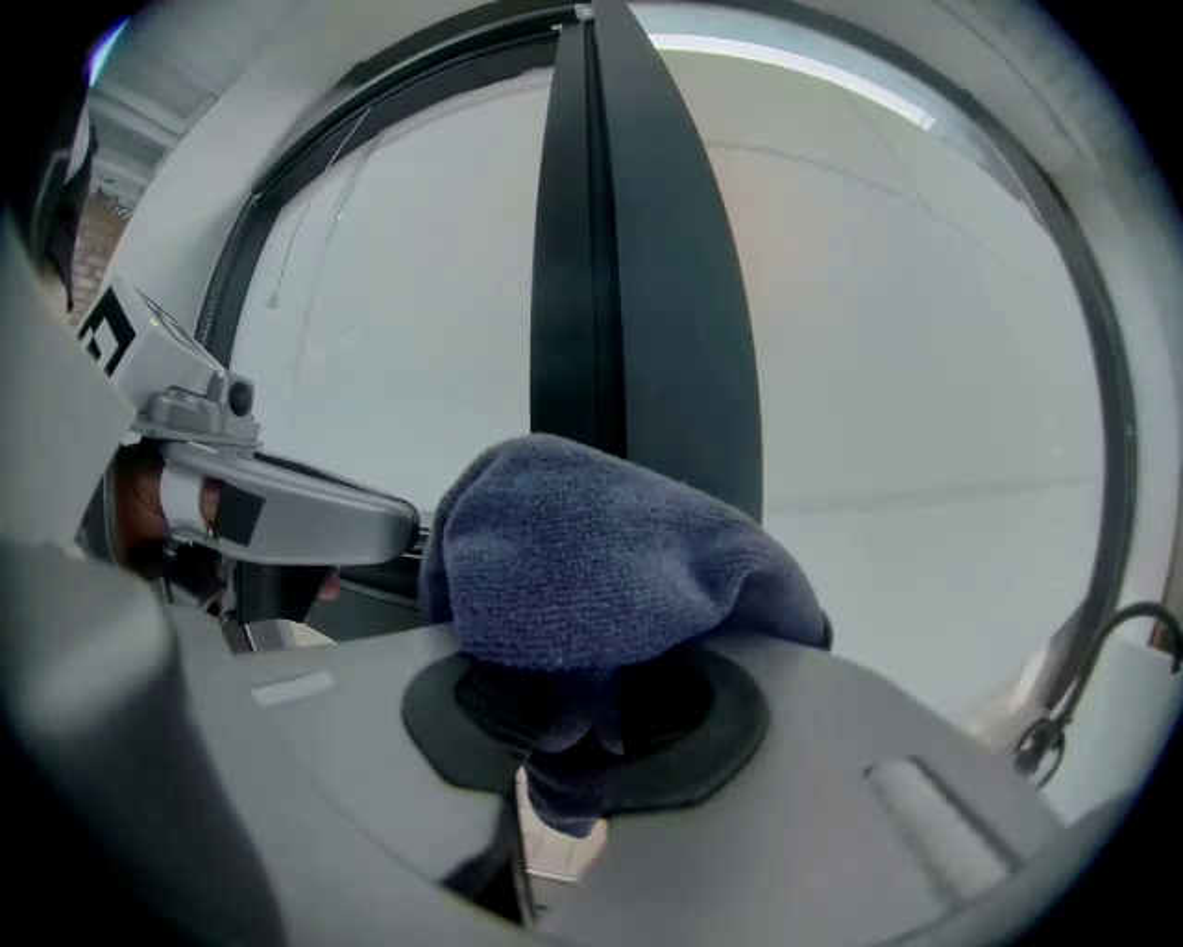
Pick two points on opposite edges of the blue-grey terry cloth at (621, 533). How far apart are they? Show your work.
True size ≈ 5.2 cm
Endpoints: (619, 460), (626, 663)
Apparent size = √((626 − 619)² + (663 − 460)²) = 203 px
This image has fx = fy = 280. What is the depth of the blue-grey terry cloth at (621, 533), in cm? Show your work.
Distance = focal length × true size ÷ apparent size = 280 × 5.2 ÷ 203 = 7.2 cm
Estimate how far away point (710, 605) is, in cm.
6.5
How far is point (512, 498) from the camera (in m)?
0.07
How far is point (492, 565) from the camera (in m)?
0.07
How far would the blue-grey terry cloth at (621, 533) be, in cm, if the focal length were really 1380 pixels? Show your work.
Distance = focal length × true size ÷ apparent size = 1380 × 5.2 ÷ 203 = 35.3 cm
